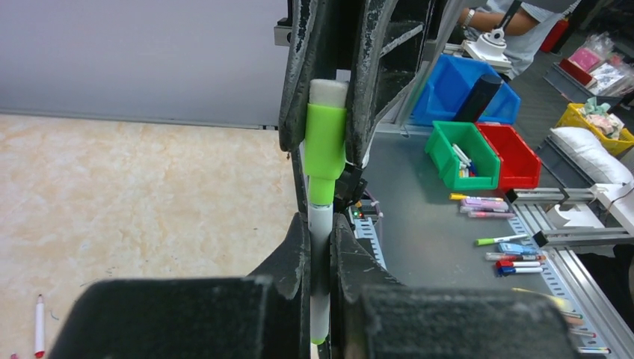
### Compute the depth of the spot at (493, 220) in camera coordinates.
a. 47.1 cm
b. 114.6 cm
c. 73.5 cm
d. 178.7 cm
c. 73.5 cm

### From the camera, how far is the spot at (167, 227)?
a. 56.2 cm
b. 116.9 cm
a. 56.2 cm

### From this vantage point, how far off is the spot at (256, 187)?
a. 33.6 cm
b. 66.5 cm
c. 16.9 cm
d. 8.6 cm
b. 66.5 cm

### Identify the one closer to the camera: the spot at (431, 235) or the spot at (180, 262).
a. the spot at (180, 262)
b. the spot at (431, 235)
a. the spot at (180, 262)

### In terms of distance to the camera, which is greater: the spot at (65, 72) or the spot at (113, 258)?
a. the spot at (65, 72)
b. the spot at (113, 258)
a. the spot at (65, 72)

